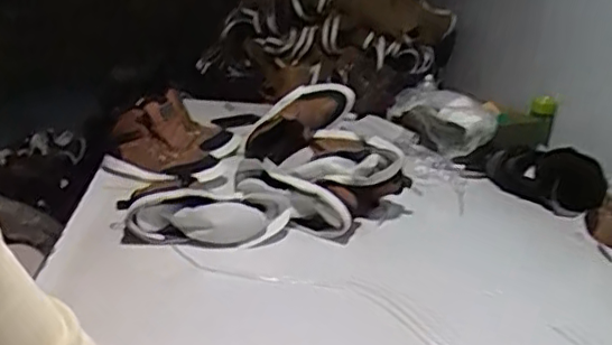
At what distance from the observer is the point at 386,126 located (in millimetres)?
2033

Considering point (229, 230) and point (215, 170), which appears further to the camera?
point (215, 170)

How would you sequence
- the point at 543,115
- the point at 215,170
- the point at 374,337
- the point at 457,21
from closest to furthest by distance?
1. the point at 374,337
2. the point at 215,170
3. the point at 543,115
4. the point at 457,21

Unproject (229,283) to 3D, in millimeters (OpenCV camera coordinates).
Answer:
(-133, 194, 1127)

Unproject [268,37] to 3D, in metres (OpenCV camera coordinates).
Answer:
(-0.160, -0.575, 2.759)

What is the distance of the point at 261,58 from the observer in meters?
2.816

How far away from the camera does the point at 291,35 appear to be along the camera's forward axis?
2.633 metres

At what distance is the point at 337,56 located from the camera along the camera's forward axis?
2557 mm

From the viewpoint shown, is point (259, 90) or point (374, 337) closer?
point (374, 337)

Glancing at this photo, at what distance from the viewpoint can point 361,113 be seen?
7.329 feet

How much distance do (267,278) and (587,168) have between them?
3.036 feet

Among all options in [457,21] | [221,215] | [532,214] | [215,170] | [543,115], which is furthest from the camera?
[457,21]

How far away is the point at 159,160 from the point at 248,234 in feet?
1.358

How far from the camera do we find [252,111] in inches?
83.82

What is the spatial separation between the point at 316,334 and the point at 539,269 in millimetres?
540

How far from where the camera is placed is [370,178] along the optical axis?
1.337 m

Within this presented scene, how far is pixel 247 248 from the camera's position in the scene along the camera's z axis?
3.968 feet

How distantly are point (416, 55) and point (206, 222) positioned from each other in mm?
1551

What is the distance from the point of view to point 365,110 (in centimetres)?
219.8

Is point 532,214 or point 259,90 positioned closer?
point 532,214

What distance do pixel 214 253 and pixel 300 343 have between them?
0.257 meters

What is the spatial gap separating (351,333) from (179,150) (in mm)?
688

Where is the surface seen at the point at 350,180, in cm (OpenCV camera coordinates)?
(9.6, 1.8, 140.4)
